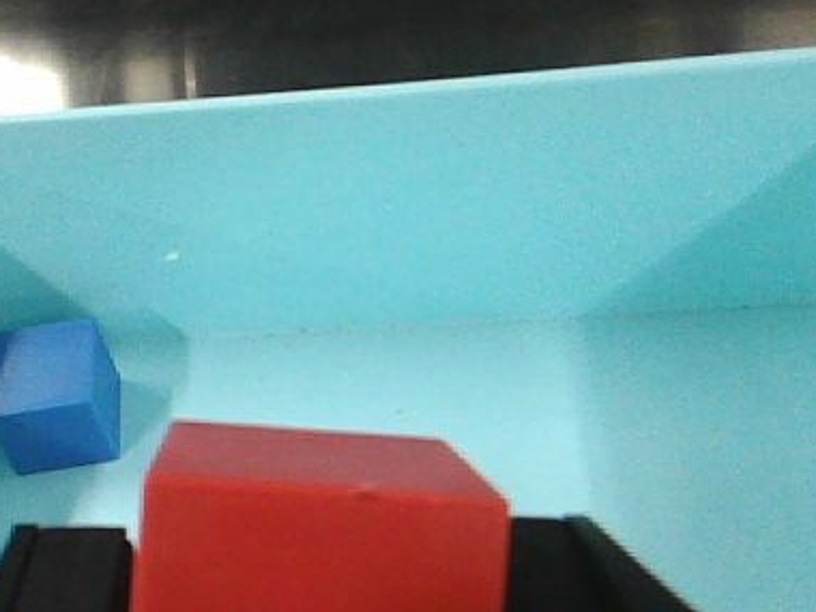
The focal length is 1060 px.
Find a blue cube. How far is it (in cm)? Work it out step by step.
Location: (50, 372)
Endpoints: (41, 324), (64, 466)
Size in pixels = √((64 − 41)² + (466 − 324)²) = 144 px
True size ≈ 4.6 cm
Distance = focal length × true size / size in pixels = 1060 × 4.6 / 144 = 33.9 cm
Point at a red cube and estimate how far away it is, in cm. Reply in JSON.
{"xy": [323, 570], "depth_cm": 9.5}
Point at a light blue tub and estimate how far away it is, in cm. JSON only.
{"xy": [675, 295], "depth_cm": 35.2}
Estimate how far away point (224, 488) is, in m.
0.09
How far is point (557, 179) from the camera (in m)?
0.32
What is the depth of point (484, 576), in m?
0.10
